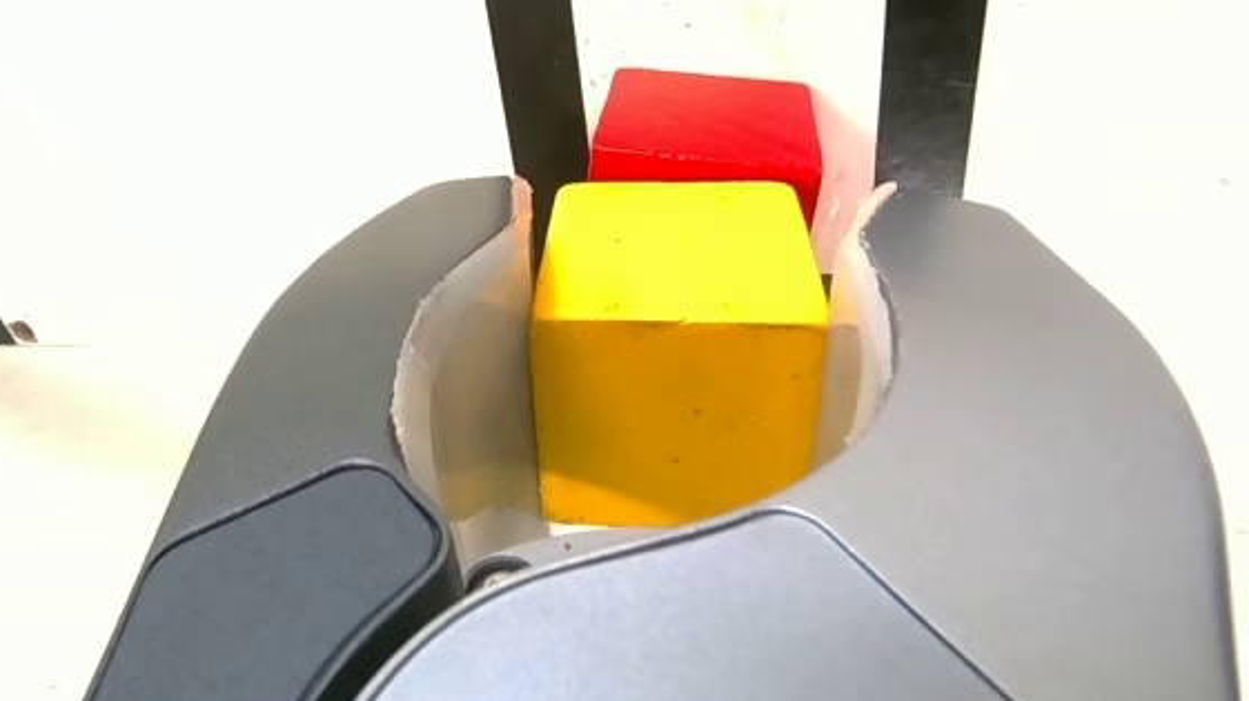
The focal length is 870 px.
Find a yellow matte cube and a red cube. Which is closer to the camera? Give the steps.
Yellow matte cube: at (726, 361), depth ≈ 10.9 cm
Red cube: at (673, 127), depth ≈ 15.8 cm
Compare the depths: 10.9 < 15.8
Closer: yellow matte cube
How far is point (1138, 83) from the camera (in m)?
0.168
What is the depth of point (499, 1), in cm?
18.2
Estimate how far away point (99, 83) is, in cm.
21.2
